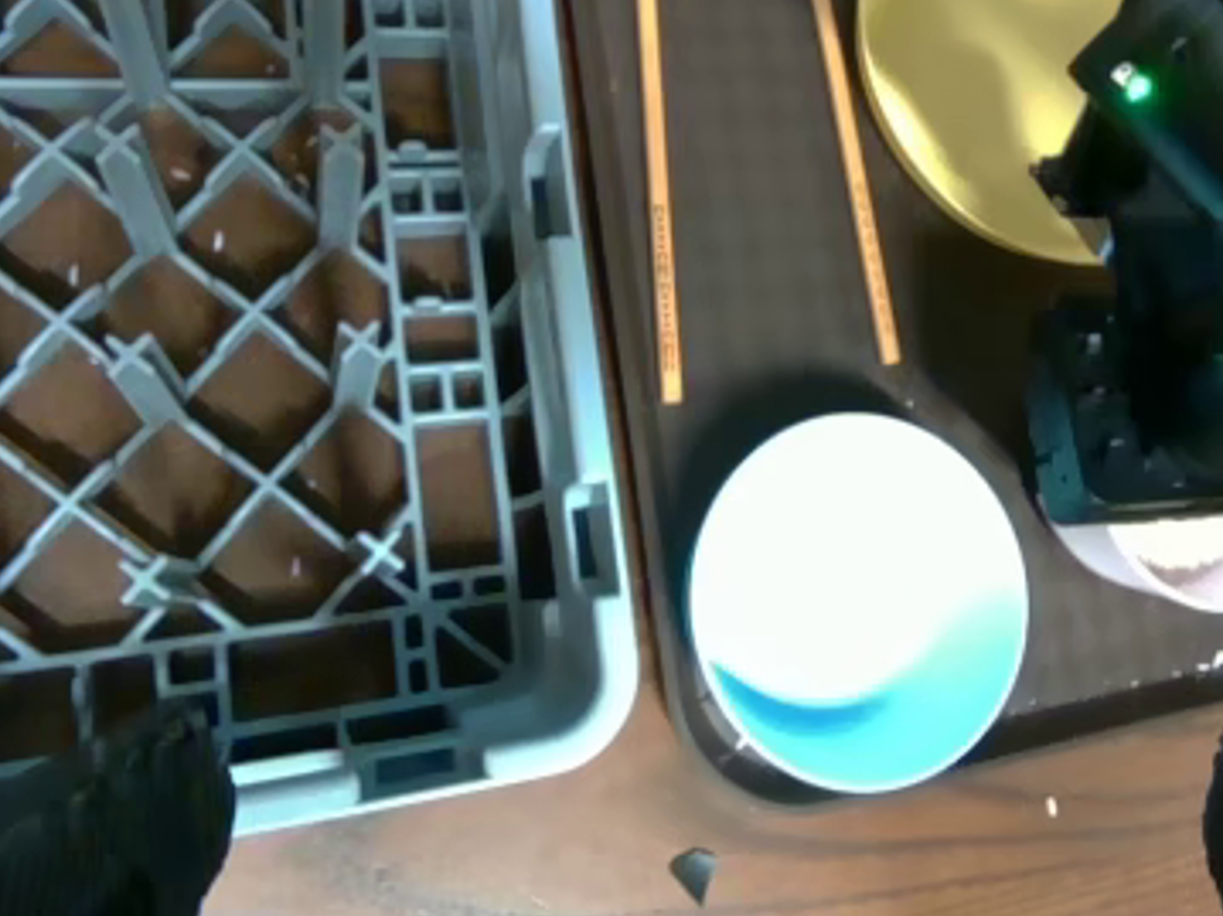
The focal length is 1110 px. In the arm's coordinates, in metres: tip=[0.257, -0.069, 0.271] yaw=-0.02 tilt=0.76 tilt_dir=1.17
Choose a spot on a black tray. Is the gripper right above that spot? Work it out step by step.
Black tray: at (775, 311)
Where the gripper would land: (405, 682)
Offset right in the image ≈ 0.126 m
Offset up in the image ≈ 0.135 m
Image right, in the arm's axes = (cos(yaw), sin(yaw)) = (cos(-0.02), sin(-0.02)) = (1.000, -0.020)
Image up, in the arm's axes = (-sin(yaw), cos(yaw)) = (0.020, 1.000)
Move = offset right × image right + offset up × image up = 0.126 × (1.000, -0.020) + 0.135 × (0.020, 1.000) = (0.129, 0.132) m
Goal = tip + move = (0.257, -0.069) + (0.129, 0.132) = (0.386, 0.063) m
Length of the move = √(0.129² + 0.132²) = 0.185 m
Lined up (within 0.02 m)? 0.185 ≥ 0.02, so no
